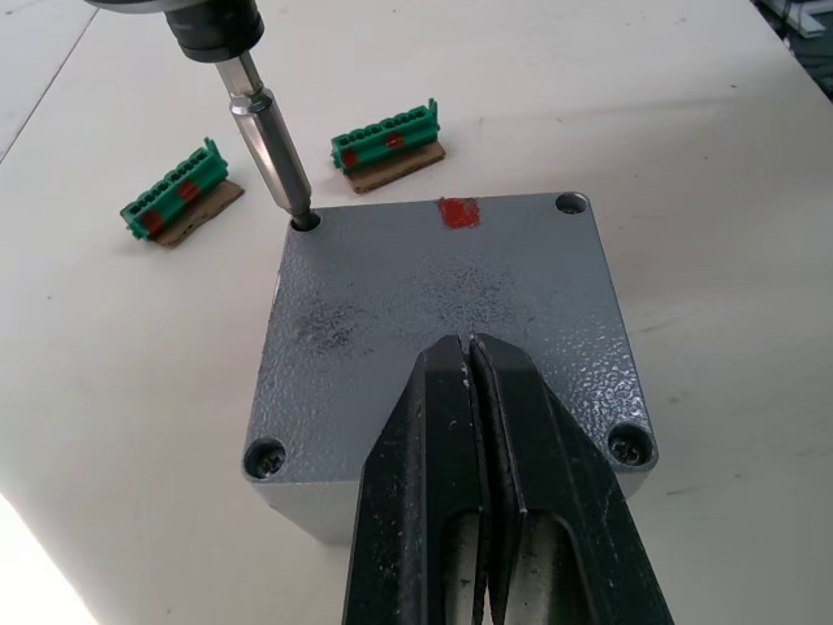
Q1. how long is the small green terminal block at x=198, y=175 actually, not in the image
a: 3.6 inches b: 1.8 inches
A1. b

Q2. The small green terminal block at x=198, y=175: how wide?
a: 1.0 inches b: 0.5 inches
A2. b

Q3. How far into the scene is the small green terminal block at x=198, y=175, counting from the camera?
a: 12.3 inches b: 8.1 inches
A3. b

